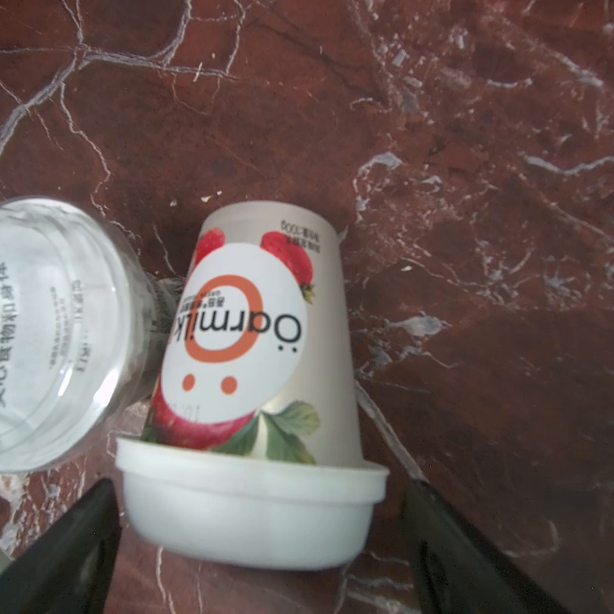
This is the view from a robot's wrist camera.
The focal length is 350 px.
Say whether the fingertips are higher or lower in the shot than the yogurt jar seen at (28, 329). lower
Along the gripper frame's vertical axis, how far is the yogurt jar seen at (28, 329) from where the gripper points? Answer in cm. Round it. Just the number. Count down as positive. -4
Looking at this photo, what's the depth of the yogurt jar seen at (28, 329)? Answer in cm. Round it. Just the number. 10
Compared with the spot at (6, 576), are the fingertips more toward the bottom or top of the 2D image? top
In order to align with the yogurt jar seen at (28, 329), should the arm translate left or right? left
